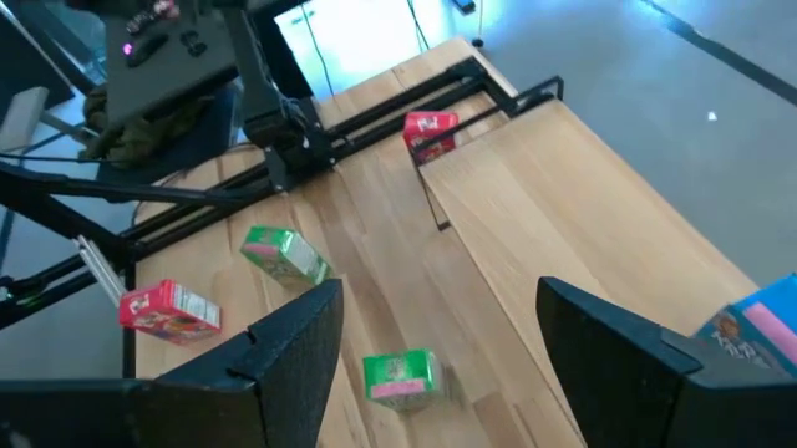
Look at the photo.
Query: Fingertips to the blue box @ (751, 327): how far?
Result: 0.219 meters
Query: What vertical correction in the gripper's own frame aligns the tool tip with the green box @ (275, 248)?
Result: 0.154 meters down
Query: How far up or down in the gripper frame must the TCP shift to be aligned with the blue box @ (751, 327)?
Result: 0.076 meters down
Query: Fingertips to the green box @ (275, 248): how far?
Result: 0.447 meters
